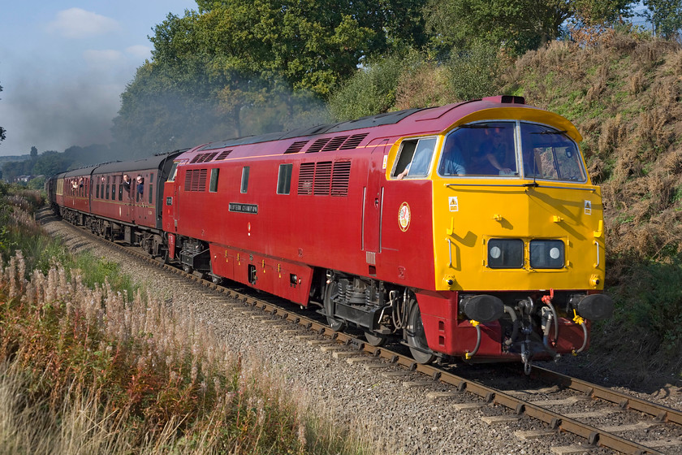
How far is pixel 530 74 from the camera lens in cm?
2130

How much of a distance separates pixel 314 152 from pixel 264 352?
11.3ft

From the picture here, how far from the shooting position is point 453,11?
30.5m

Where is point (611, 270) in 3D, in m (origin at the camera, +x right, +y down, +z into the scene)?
(4.94, 0.79, 11.41)

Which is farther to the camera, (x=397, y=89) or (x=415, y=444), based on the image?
(x=397, y=89)

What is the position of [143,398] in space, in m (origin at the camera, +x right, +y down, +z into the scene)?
(-1.72, 1.48, 5.43)

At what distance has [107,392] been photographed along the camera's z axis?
17.5 ft

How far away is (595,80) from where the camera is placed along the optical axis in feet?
56.5

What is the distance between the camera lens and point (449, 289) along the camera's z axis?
7250mm

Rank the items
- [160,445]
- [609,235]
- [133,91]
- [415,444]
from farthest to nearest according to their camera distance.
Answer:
[133,91] → [609,235] → [415,444] → [160,445]

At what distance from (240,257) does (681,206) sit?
357 inches

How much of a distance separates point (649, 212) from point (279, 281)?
7.35m

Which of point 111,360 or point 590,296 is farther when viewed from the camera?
point 590,296

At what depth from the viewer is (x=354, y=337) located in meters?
10.2

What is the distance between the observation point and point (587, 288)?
781 centimetres

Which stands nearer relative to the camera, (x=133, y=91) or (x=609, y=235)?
(x=609, y=235)

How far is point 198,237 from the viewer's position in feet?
54.0

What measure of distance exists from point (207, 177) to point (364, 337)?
7050mm

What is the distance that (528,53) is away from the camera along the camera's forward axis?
72.6 feet

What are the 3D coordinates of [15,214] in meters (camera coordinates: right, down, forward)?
(-12.74, -0.49, 24.42)

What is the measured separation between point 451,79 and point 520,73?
2.37 m

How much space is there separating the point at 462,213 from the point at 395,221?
1104 millimetres

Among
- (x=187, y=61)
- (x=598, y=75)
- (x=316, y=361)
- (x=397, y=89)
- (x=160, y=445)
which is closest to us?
(x=160, y=445)
